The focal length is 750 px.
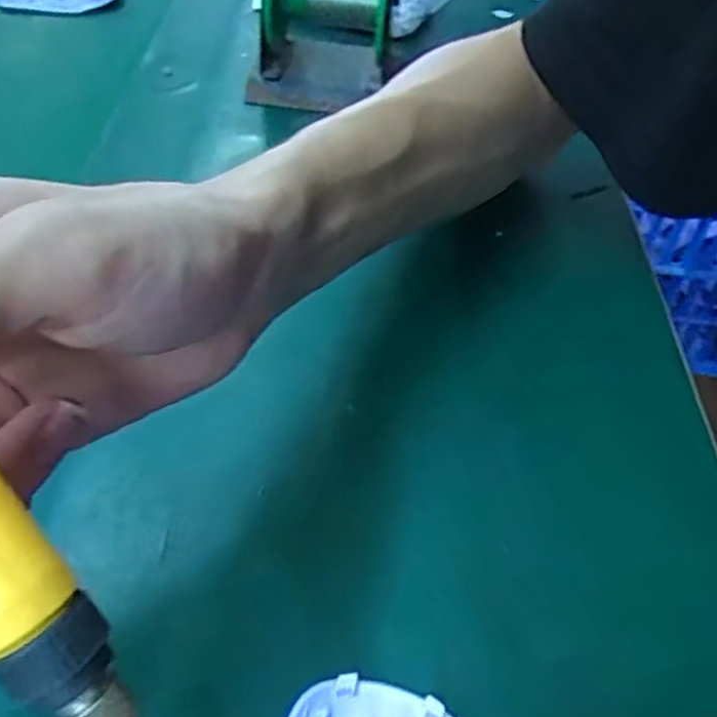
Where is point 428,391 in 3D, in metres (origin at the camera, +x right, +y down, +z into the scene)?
(0.030, 0.014, 0.326)

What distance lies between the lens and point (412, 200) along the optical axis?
28.6 cm

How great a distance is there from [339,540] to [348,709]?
68 millimetres

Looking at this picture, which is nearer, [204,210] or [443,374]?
[204,210]

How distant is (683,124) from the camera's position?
12.53 inches

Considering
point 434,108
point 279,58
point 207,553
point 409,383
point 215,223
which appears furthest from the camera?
point 279,58

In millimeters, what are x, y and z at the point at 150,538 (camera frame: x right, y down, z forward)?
(-74, 64, 264)

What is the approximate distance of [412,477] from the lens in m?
0.300

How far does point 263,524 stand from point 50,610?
15.7 centimetres

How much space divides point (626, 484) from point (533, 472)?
3.7 centimetres

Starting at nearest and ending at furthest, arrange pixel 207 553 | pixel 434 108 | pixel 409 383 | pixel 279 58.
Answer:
pixel 207 553, pixel 434 108, pixel 409 383, pixel 279 58

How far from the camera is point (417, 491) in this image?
29.7 cm

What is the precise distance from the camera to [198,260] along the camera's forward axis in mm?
164

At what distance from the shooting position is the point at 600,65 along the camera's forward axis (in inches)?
12.19

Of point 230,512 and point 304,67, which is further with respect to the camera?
point 304,67

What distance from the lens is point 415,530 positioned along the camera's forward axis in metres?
0.287

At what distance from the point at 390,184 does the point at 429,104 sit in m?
0.050

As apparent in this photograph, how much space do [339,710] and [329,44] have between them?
1.383 feet

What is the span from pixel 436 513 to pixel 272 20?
0.323 meters

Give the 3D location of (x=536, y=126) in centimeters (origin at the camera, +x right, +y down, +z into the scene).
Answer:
(8.4, -10.9, 35.7)

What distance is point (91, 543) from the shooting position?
0.257 meters

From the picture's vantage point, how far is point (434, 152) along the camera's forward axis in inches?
11.56

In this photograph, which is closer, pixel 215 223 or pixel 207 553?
pixel 215 223
